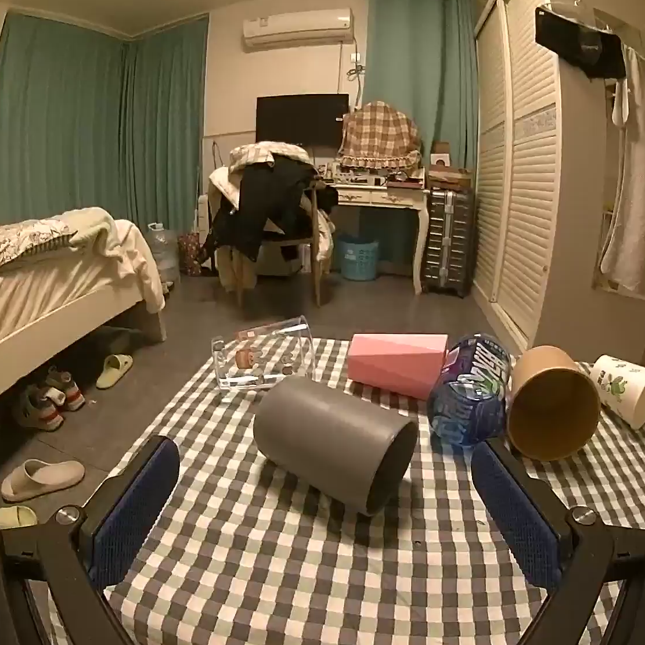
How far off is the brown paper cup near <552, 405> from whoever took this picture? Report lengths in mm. Approximately 299 millimetres.
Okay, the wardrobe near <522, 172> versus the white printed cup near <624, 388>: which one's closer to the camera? The white printed cup.
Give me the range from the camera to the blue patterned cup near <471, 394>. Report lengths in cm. Approximately 26.0 centimetres.
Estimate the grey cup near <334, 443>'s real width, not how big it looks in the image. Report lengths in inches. Approximately 2.6 inches.
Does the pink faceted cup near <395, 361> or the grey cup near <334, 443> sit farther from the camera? The pink faceted cup.
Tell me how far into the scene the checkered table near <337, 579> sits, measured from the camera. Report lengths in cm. Approximately 17.2 centimetres.
